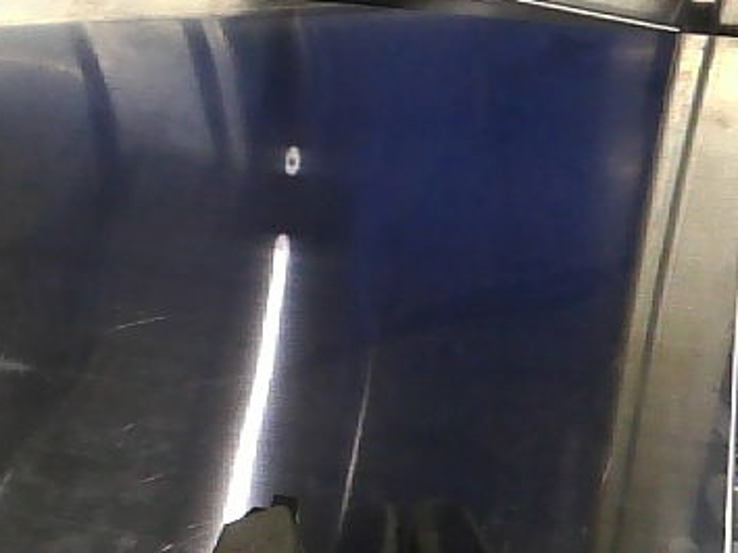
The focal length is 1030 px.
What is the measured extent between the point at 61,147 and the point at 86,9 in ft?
0.35

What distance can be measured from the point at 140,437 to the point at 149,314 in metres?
0.06

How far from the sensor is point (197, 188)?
0.47 metres

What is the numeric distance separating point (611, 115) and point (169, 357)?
0.23 meters

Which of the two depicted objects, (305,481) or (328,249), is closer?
(305,481)

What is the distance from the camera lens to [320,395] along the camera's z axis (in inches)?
15.40

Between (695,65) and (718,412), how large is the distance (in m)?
0.20

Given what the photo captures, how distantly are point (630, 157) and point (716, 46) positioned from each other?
9.0cm

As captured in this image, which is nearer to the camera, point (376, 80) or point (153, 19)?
point (376, 80)

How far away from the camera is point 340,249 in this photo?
442 mm

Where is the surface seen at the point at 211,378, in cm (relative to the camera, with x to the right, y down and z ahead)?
(-6.1, 4.0, 40.0)

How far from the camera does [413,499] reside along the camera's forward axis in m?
0.36

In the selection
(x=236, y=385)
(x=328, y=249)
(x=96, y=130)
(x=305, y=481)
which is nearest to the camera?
(x=305, y=481)

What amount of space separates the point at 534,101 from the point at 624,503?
218 mm

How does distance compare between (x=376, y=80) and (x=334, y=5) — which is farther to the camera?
(x=334, y=5)

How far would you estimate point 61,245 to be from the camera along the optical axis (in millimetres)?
455

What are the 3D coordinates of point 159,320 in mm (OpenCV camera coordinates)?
(-85, 18, 421)

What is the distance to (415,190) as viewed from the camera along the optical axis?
462 millimetres

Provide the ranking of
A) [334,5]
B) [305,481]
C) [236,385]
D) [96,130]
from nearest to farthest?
1. [305,481]
2. [236,385]
3. [96,130]
4. [334,5]

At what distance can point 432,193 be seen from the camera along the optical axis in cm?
46.1

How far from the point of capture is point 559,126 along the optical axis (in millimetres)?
483

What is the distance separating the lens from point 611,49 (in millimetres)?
517

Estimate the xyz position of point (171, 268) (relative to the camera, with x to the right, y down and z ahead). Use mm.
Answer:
(-83, -3, 440)
